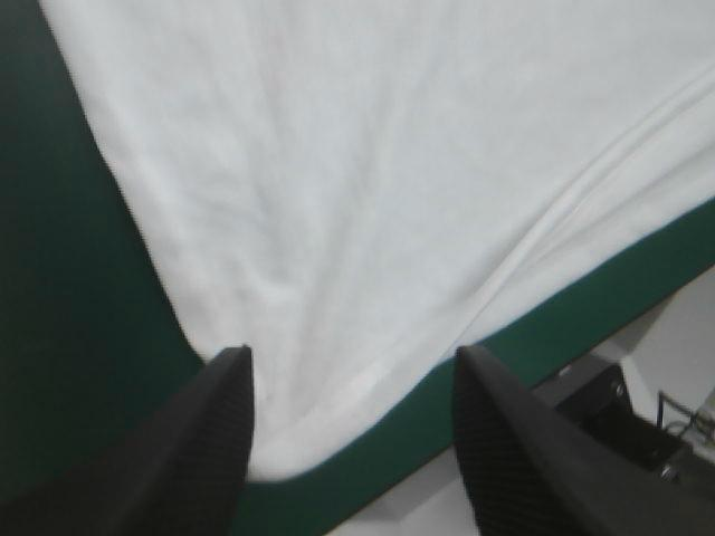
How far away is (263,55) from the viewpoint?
0.193 m

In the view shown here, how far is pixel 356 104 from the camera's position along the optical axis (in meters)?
0.210

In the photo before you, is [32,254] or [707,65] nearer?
[32,254]

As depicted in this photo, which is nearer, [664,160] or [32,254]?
[32,254]

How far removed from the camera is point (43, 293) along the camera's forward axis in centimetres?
18.1

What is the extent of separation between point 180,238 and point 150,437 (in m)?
0.119

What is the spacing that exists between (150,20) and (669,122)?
0.239 meters

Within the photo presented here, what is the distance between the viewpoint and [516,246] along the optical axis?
0.249 metres

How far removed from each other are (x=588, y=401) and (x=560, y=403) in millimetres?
22

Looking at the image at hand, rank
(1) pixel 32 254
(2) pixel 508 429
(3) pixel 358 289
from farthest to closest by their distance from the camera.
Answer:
(3) pixel 358 289
(1) pixel 32 254
(2) pixel 508 429

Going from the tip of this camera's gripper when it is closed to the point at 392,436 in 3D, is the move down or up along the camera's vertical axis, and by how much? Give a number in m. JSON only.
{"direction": "down", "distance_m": 0.054}

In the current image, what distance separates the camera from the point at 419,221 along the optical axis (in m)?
0.228

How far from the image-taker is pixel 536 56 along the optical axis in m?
0.236

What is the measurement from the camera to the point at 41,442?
0.618ft

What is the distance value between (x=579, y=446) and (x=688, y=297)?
35.3 cm

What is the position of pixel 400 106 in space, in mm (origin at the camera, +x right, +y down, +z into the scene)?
(19, -52, 216)

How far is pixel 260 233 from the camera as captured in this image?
0.666 feet

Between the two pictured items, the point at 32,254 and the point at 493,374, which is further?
the point at 32,254

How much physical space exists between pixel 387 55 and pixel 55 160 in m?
0.121

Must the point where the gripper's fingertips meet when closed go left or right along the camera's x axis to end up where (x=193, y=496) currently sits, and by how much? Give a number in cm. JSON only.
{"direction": "left", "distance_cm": 2.5}

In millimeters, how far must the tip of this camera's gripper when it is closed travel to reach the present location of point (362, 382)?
111

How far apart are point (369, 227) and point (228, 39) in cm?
8.5

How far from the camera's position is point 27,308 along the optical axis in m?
0.180

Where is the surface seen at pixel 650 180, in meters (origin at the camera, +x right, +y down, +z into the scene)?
(0.146, -0.030, 0.274)

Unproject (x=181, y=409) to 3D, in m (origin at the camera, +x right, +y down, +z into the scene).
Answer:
(-0.027, 0.027, 0.089)

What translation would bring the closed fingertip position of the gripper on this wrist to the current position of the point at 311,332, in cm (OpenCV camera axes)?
(-1.8, 0.5, 9.7)

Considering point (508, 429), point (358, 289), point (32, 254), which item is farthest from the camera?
point (358, 289)
